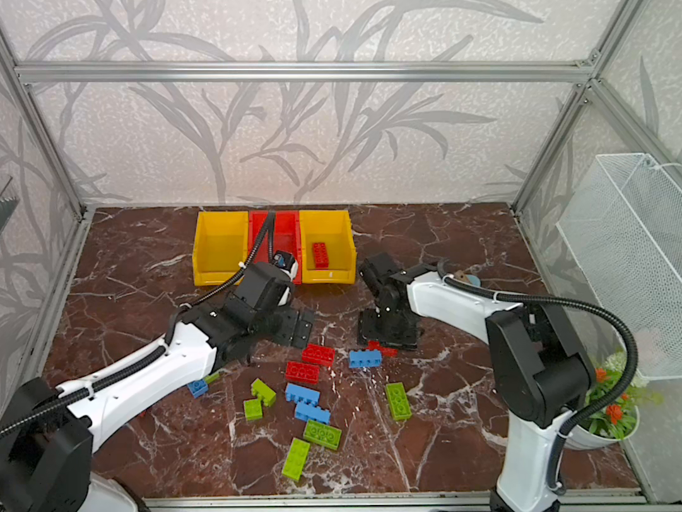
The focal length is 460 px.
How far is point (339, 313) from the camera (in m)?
1.029
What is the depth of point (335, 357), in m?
0.957
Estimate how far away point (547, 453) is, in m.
0.574
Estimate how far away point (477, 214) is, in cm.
122.1
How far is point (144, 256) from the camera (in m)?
1.132
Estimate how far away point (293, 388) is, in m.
0.884
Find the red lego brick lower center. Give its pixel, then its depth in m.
(306, 373), 0.918 m
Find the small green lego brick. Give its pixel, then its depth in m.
(252, 410), 0.874 m
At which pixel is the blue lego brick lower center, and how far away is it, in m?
(309, 411), 0.863 m
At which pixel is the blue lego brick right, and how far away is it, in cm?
(367, 358), 93.5 cm
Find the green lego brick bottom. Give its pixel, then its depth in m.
(299, 450), 0.825 m
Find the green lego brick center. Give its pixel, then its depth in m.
(258, 389), 0.889 m
